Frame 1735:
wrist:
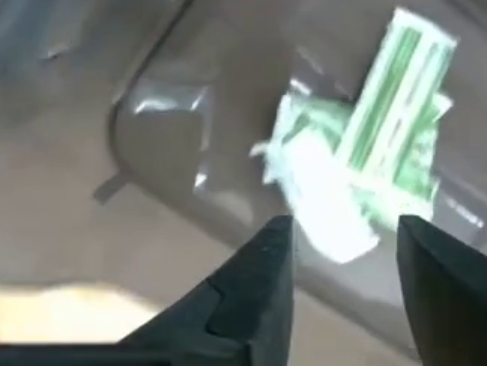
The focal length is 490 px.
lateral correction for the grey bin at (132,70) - 71 millimetres left
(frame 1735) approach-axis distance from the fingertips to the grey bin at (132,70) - 72 millimetres
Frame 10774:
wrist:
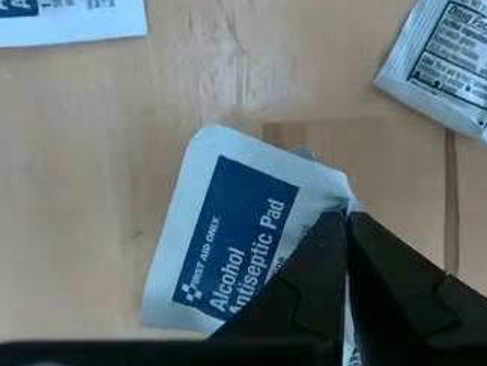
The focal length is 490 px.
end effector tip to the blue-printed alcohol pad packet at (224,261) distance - 38 millimetres
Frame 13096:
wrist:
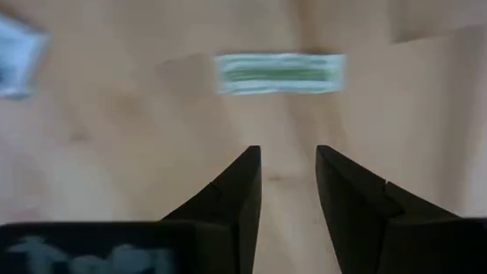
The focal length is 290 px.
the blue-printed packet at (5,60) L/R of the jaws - left
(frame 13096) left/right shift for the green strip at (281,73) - 4 millimetres left
